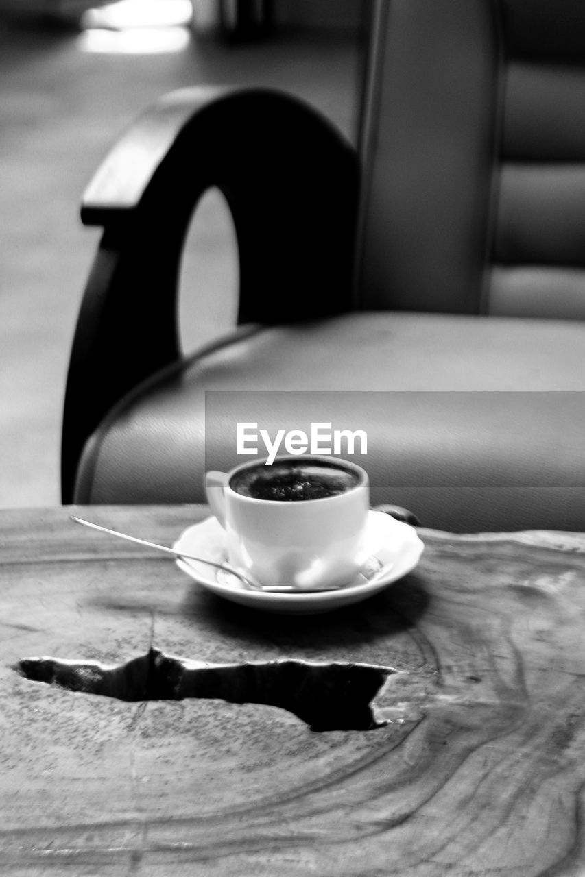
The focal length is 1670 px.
Where along the depth axis is the spoon handle seen at [162, 548], counting from the camera? Round it. Spell it out. One hundred five centimetres.
So how far away from us is the white saucer seen at [380, 567] in this picture? Round it. Spell it out. One hundred four centimetres.
Nearer to camera: the sofa armrest seen at [153, 228], or the white coffee cup seen at [293, 522]? The white coffee cup.
